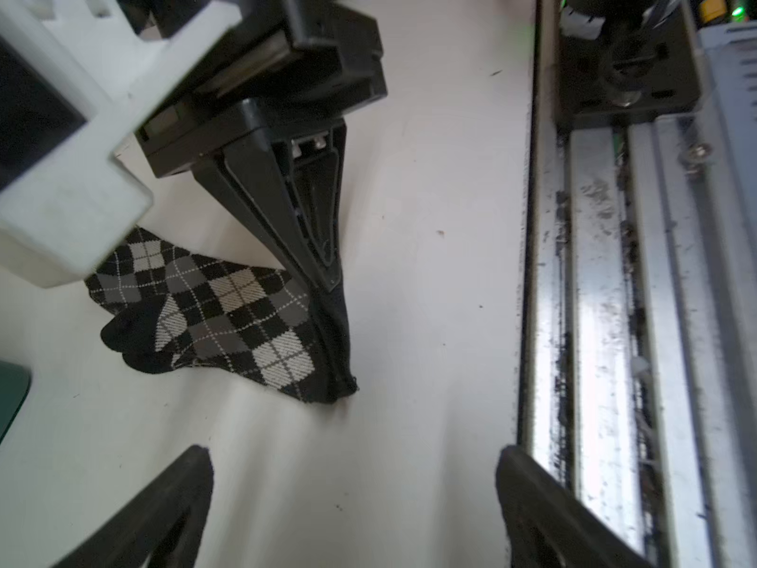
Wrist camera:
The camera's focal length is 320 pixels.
1. Align with the argyle sock at (226, 315): left or right?
left
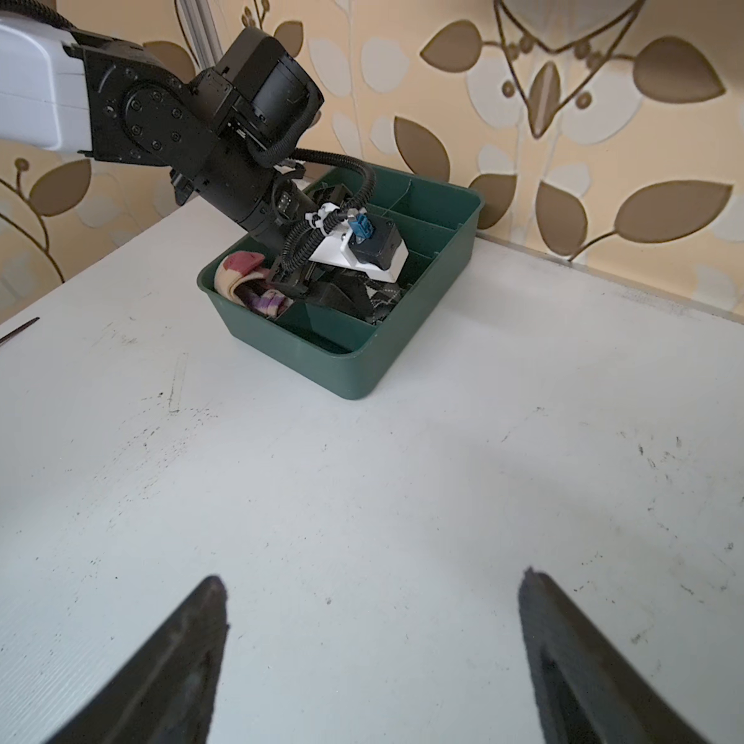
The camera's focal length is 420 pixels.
2. Align with the beige sock at (226, 279): left or right?
left
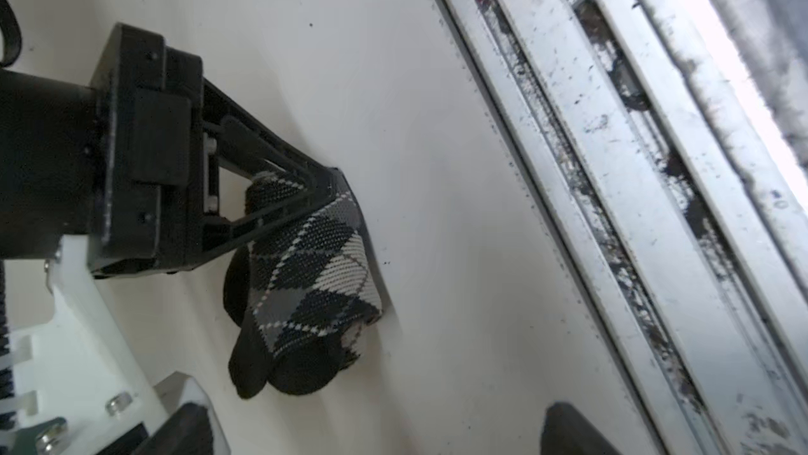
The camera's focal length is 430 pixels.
3. Align with the black-grey-white argyle sock at (310, 281): left or right?
left
